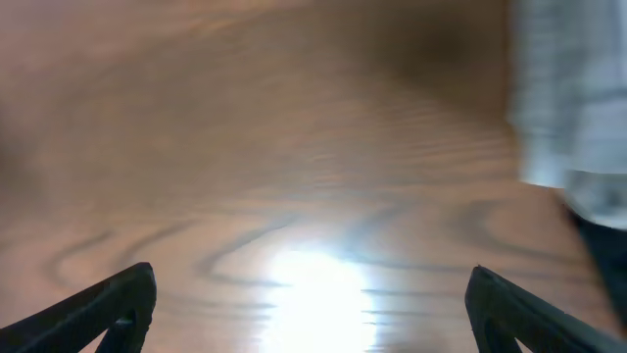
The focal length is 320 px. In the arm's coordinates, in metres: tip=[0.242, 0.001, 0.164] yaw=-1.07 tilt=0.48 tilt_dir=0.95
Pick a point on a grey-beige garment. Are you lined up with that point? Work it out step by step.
Grey-beige garment: at (569, 107)
Where the gripper would land: (357, 216)
Error right in the image ≈ 0.132 m
Error up in the image ≈ 0.077 m
Image right, in the arm's axes = (cos(yaw), sin(yaw)) = (cos(-1.07), sin(-1.07)) = (0.480, -0.877)
Image up, in the arm's axes = (-sin(yaw), cos(yaw)) = (0.877, 0.480)
Move = error right × image right + error up × image up = 0.132 × (0.480, -0.877) + 0.077 × (0.877, 0.480) = (0.131, -0.079) m
Goal = tip + move = (0.242, 0.001) + (0.131, -0.079) = (0.373, -0.078) m
Distance to move = √(0.131² + (-0.079)²) = 0.153 m
Lined up (within 0.02 m)? 0.153 ≥ 0.02, so no
